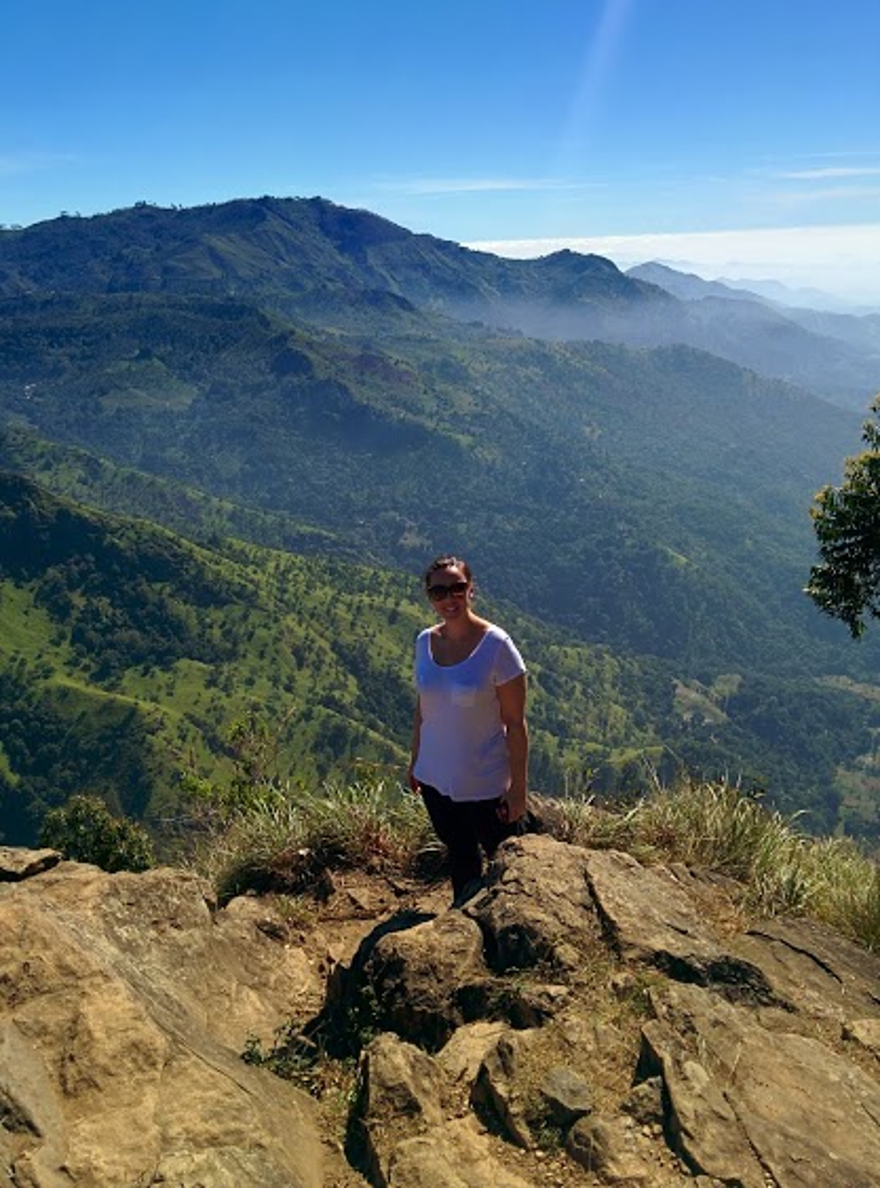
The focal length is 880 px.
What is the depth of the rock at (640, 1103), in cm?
452.7
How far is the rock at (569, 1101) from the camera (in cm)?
455.9
